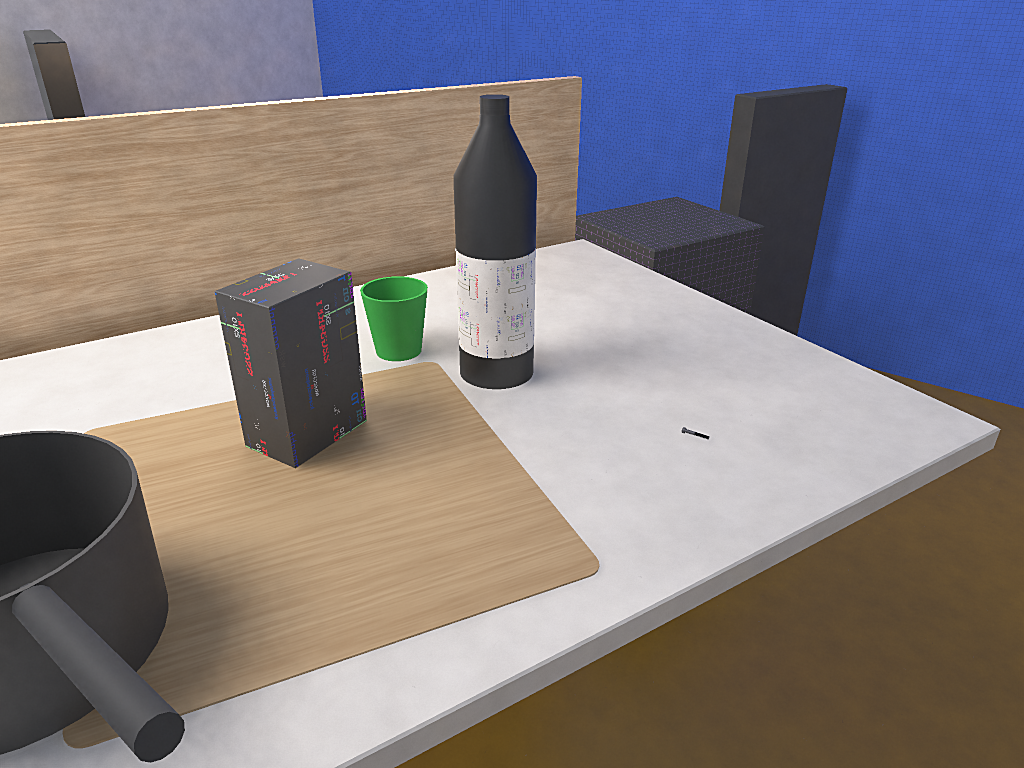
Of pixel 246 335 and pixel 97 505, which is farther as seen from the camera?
pixel 246 335

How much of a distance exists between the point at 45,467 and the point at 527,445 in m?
0.419

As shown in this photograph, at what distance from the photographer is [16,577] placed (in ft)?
1.960

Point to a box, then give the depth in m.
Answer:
(294, 358), 0.693 m

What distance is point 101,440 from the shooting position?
567mm

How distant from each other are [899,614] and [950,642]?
112 millimetres

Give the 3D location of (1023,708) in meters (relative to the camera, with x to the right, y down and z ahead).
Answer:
(1.034, 0.656, 1.540)

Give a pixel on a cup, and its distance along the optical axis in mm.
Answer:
(396, 317), 896 mm

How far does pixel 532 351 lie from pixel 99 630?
1.738ft

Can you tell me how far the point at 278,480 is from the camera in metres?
0.717

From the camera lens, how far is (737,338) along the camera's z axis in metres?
0.994

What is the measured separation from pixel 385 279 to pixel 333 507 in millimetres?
359

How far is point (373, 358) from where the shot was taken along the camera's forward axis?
3.087ft

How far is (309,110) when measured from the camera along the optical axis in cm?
104.5

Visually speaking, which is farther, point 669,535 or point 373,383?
point 373,383

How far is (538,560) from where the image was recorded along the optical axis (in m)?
0.622

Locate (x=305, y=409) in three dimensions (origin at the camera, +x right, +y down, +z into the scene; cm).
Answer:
(-19.6, 2.4, 72.3)

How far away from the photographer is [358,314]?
1.057 meters

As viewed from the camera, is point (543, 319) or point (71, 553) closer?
point (71, 553)
